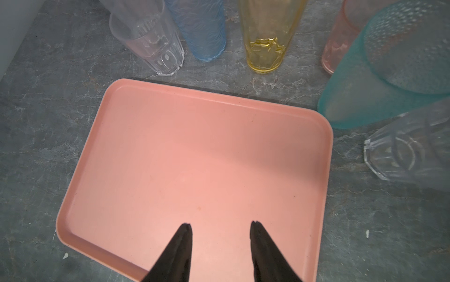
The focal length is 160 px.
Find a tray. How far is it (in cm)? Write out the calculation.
Position in the image: (216, 162)
Edges: (74, 171), (324, 209)
Apparent span = √((324 - 74)² + (209 - 171)²) = 253 px
True span ≈ 38.7 cm
Distance from the camera = focal length · true span / apparent span = 160 · 38.7 / 253 = 24.5 cm
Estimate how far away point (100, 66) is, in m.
0.33
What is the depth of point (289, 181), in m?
0.22
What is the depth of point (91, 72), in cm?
32.9
